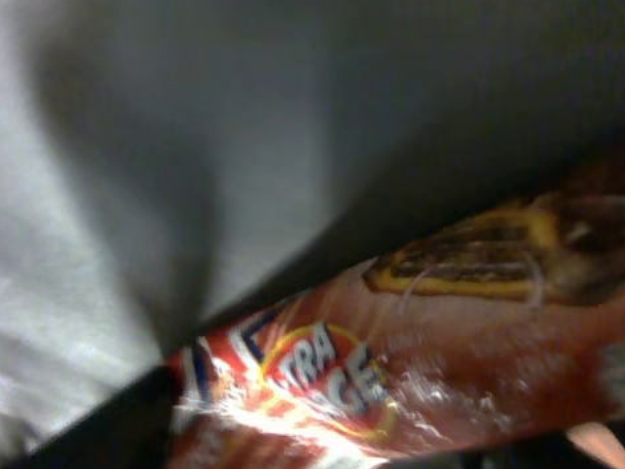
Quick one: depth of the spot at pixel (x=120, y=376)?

0.097 meters.

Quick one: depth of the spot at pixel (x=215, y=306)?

0.086 meters.

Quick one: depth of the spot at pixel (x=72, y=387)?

0.098 meters.

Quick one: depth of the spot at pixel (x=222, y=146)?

0.067 meters.

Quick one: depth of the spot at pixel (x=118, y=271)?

0.080 meters.

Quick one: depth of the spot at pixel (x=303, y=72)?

0.061 meters.

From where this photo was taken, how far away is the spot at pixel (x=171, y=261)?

0.079 meters.

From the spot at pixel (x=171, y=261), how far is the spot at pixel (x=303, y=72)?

0.041 meters.

